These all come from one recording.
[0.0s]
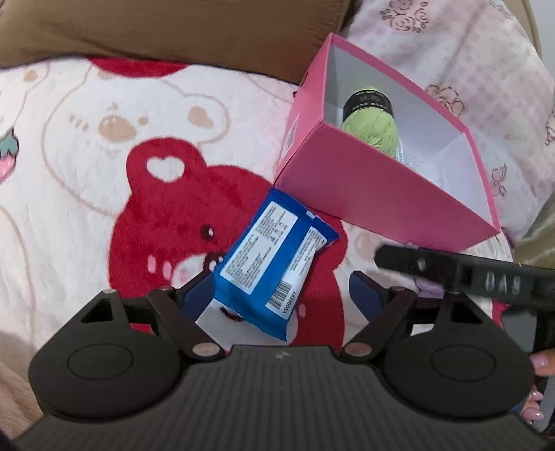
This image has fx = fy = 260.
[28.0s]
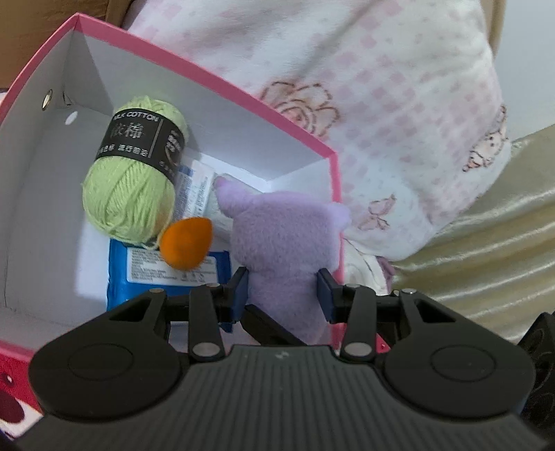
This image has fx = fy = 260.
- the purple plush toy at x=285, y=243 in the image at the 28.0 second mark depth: 0.142 meters
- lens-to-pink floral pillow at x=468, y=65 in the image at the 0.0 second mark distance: 0.289 meters
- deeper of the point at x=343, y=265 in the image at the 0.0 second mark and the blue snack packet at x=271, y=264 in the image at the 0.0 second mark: the point at x=343, y=265 in the image at the 0.0 second mark
